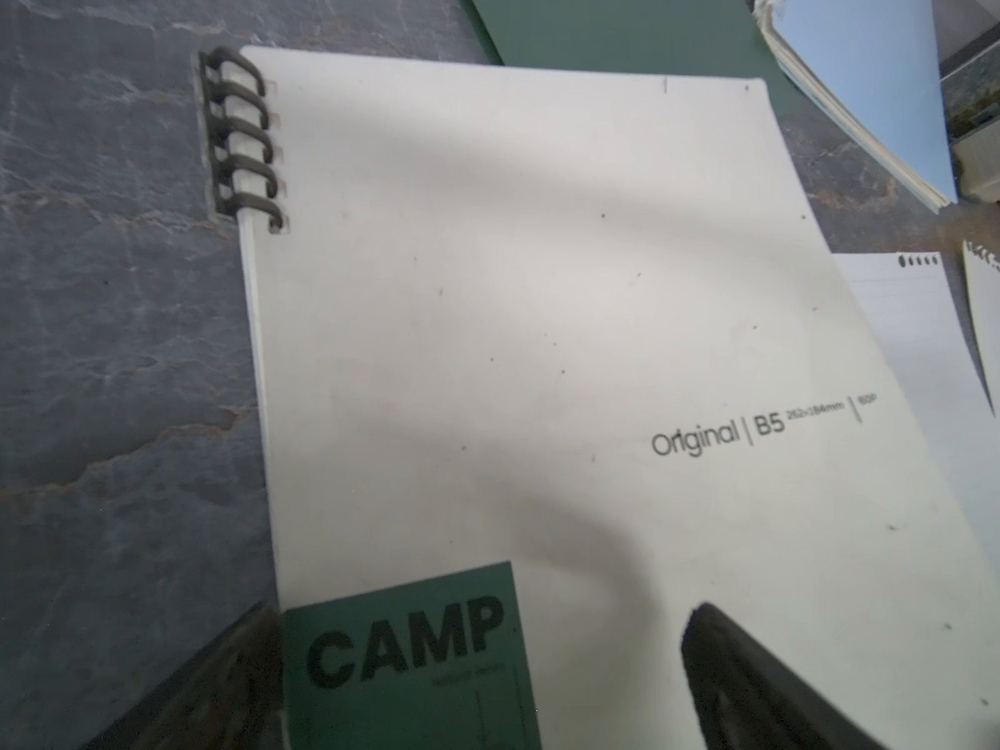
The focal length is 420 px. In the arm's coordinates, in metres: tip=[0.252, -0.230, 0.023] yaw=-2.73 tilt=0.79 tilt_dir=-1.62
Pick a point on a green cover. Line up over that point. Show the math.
Green cover: pixel (404, 660)
Where the gripper would land: (458, 596)
Error right in the picture ≈ -0.013 m
Error up in the picture ≈ -0.013 m
Picture right, in the arm's axes = (cos(yaw), sin(yaw)) = (cos(-2.73), sin(-2.73)) = (-0.916, -0.400)
Picture up, in the arm's axes = (-sin(yaw), cos(yaw)) = (0.400, -0.916)
Move = error right · picture right + error up · picture up = -0.013 · (-0.916, -0.400) + (-0.013) · (0.400, -0.916) = (0.007, 0.017) m
Goal = tip + move = (0.252, -0.230) + (0.007, 0.017) = (0.259, -0.213) m
Distance to move = √(0.007² + 0.017²) = 0.018 m
Already lined up (within 0.02 m)? 0.018 < 0.02, so yes
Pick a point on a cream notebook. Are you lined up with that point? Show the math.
Cream notebook: pixel (575, 379)
Where the gripper would land: (458, 596)
Error right in the picture ≈ 0.034 m
Error up in the picture ≈ 0.057 m
Picture right, in the arm's axes = (cos(yaw), sin(yaw)) = (cos(-2.73), sin(-2.73)) = (-0.916, -0.400)
Picture up, in the arm's axes = (-sin(yaw), cos(yaw)) = (0.400, -0.916)
Move = error right · picture right + error up · picture up = 0.034 · (-0.916, -0.400) + 0.057 · (0.400, -0.916) = (-0.008, -0.066) m
Goal = tip + move = (0.252, -0.230) + (-0.008, -0.066) = (0.244, -0.296) m
Distance to move = √((-0.008)² + (-0.066)²) = 0.066 m
Lined up (within 0.02 m)? 0.066 ≥ 0.02, so no
